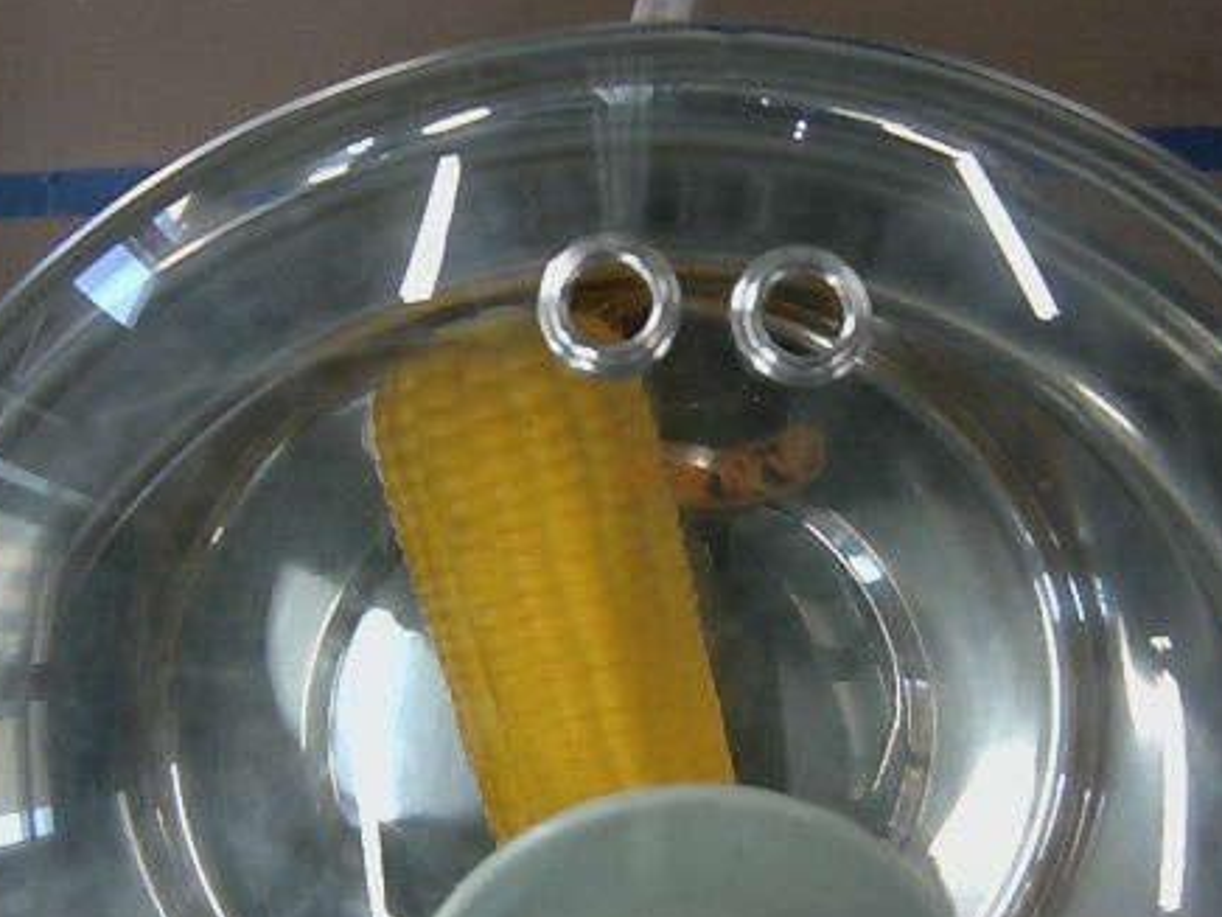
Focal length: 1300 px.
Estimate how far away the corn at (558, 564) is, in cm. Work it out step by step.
True size ≈ 4.9 cm
Endpoints: (418, 602), (683, 532)
Size in pixels = √((683 − 418)² + (602 − 532)²) = 274 px
Distance = focal length × true size / size in pixels = 1300 × 4.9 / 274 = 23.2 cm
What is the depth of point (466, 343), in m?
0.203
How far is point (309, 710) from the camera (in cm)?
26.6
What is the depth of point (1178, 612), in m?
0.212
